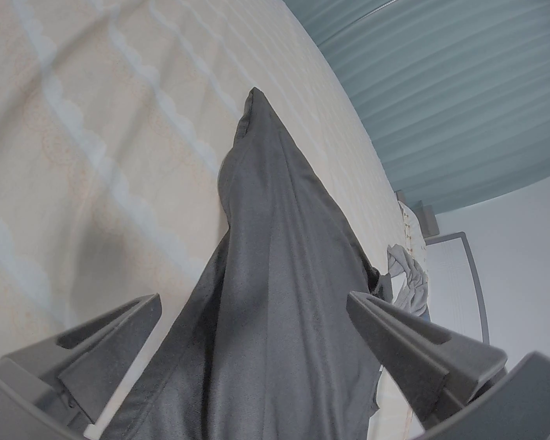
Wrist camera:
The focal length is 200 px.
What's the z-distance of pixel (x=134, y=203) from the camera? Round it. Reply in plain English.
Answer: 4 inches or so.
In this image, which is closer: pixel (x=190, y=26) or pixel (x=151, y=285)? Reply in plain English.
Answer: Pixel (x=151, y=285).
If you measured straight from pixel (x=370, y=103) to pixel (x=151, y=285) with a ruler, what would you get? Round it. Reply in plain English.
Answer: Close to 62 inches.
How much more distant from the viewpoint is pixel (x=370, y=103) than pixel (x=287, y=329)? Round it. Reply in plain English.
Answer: Something like 40 inches.
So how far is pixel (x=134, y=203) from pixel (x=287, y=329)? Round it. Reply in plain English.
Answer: About 7 inches, straight-line.
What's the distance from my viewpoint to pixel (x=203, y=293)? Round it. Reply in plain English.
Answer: Roughly 5 inches from the viewpoint.
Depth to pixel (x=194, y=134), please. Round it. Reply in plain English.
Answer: It's 6 inches away.
